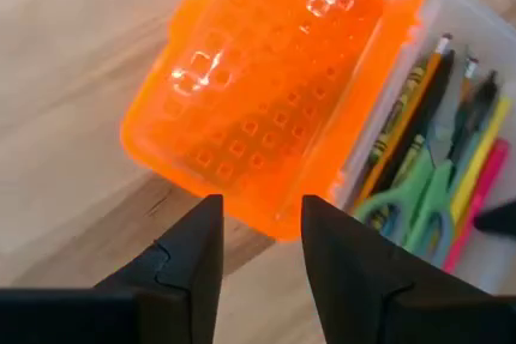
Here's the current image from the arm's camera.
Please estimate how far the pink marker near 479,199 lies ahead of the gripper tips along its pointing axis. Use inches. Digits only. Answer: 6.8
